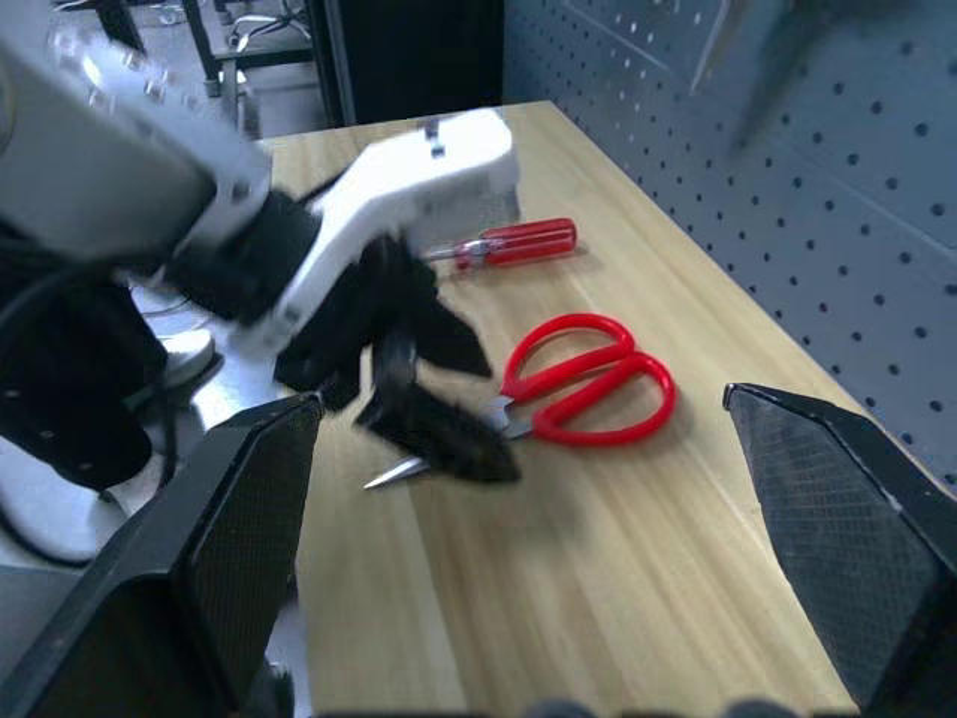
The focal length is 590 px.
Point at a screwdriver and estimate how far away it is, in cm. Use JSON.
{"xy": [536, 240], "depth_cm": 39.8}
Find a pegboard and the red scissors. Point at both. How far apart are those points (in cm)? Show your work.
Pegboard: pixel (805, 163), depth ≈ 30.3 cm
Red scissors: pixel (625, 362), depth ≈ 31.9 cm
Difference in the image plane ≈ 13.7 cm
Depth difference = 31.9 - 30.3 = 1.6 cm
Distance = √(difference in the image plane² + depth difference²) = √(13.7² + 1.6²) = 13.8 cm
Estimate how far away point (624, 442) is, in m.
0.288
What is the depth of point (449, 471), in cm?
23.2
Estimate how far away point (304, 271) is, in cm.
18.8
